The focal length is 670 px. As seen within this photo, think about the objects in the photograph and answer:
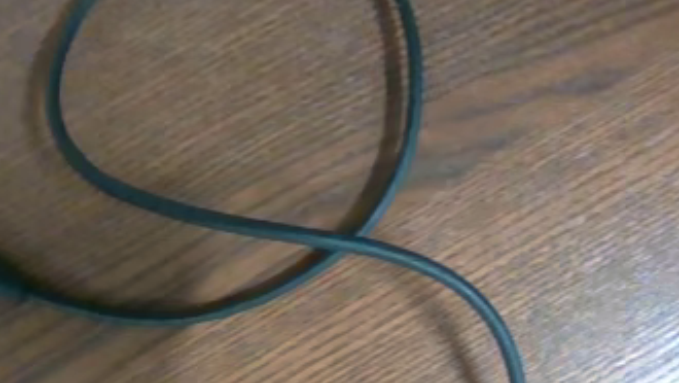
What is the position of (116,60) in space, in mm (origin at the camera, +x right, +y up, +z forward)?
(-66, 39, 201)

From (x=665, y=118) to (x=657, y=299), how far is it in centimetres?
5.2

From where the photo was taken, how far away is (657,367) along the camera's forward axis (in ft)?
0.60

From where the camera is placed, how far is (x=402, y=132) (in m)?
0.19

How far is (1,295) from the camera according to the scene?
0.18 meters

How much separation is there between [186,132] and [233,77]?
0.02 m

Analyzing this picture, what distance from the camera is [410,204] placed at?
19.1cm

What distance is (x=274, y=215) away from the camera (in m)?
0.19

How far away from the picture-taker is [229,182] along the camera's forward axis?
0.19 m

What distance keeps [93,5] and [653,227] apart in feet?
0.58

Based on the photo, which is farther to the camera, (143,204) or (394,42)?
(394,42)

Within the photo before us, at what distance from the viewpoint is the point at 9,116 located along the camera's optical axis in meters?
0.20

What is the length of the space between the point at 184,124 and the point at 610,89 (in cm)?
12.5

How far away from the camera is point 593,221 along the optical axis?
0.19 metres

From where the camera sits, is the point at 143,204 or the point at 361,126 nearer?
the point at 143,204

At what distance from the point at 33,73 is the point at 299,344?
113 mm

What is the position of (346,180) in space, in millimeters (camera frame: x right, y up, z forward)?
(2, 3, 193)

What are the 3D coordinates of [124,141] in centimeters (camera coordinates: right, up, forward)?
(-6.3, 1.5, 19.7)

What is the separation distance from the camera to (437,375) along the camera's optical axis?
0.18 m
